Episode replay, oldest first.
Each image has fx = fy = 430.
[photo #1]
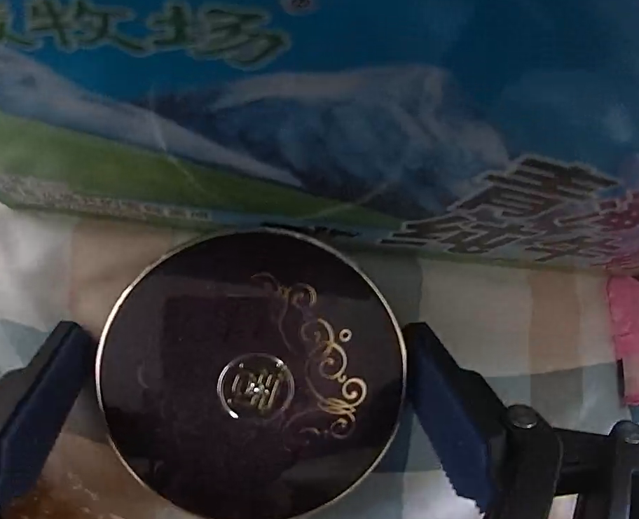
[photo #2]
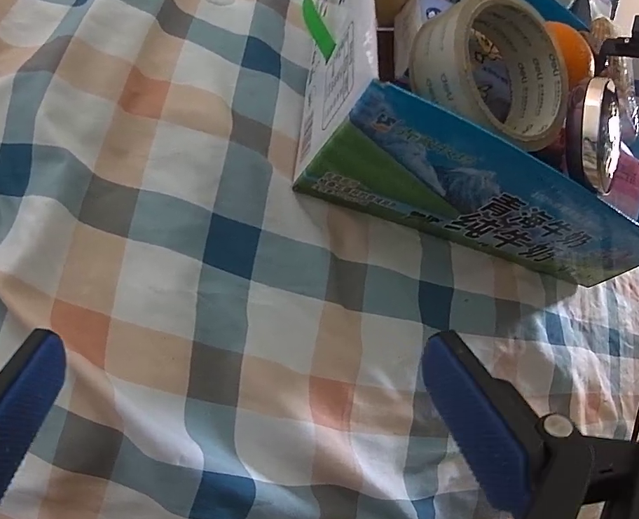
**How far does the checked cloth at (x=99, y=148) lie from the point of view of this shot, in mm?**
Around 189 millimeters.

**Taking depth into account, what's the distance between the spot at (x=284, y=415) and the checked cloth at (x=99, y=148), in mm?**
Around 163 millimeters.

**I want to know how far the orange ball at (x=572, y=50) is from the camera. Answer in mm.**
Around 229 millimeters.

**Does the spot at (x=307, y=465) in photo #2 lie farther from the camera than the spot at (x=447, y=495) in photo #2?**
No.

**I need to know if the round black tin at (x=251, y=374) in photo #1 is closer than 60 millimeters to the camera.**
No.

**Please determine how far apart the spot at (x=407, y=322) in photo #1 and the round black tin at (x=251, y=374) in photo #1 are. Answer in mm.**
Around 49 millimeters.

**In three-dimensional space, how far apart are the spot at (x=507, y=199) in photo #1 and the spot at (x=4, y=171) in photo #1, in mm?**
Around 100 millimeters.

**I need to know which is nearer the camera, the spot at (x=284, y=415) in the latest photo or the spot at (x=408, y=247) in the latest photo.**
The spot at (x=284, y=415) in the latest photo.

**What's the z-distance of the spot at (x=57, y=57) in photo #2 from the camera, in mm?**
Around 176 millimeters.

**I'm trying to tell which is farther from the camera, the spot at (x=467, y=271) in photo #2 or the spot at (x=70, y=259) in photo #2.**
The spot at (x=467, y=271) in photo #2.

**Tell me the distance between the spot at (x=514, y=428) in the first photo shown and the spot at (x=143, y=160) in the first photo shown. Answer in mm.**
Around 88 millimeters.

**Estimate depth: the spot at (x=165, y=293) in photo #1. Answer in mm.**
Around 91 millimeters.

